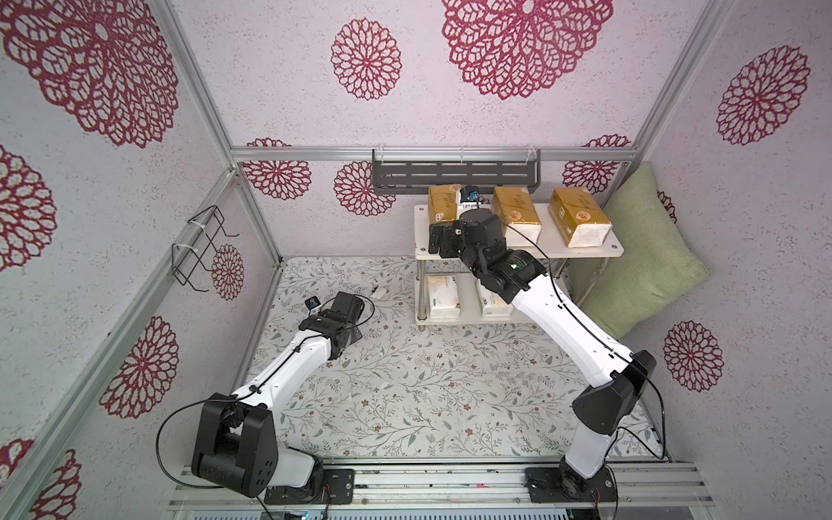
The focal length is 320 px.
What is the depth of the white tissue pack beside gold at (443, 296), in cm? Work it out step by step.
Edges: (441, 274), (445, 318)
Actual size: about 14.3 cm
Apparent size = sqrt((445 - 441)^2 + (318 - 274)^2) = 44 px
Distance from the camera = focal length * actual size / apparent size = 320 * 14.3 / 44 = 104.0 cm
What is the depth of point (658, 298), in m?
0.769
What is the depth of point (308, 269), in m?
1.213
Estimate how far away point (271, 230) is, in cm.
118.1
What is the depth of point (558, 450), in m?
0.811
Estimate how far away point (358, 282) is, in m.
1.169
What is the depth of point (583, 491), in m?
0.661
